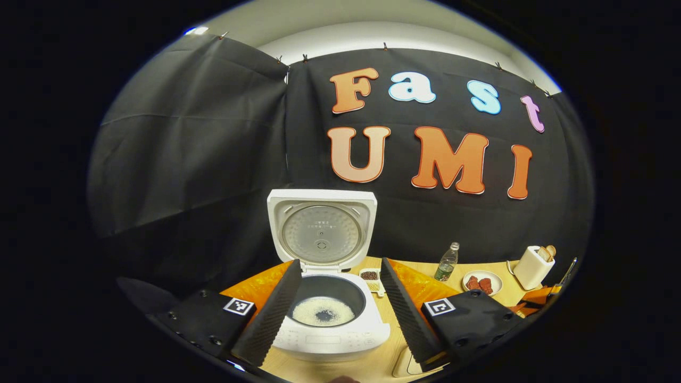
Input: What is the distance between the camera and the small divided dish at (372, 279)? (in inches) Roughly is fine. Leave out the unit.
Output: 23
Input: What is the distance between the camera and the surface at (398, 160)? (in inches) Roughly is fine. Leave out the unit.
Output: 29
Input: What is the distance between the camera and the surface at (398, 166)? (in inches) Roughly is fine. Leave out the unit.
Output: 29
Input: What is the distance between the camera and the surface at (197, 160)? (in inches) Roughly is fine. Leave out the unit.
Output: 18
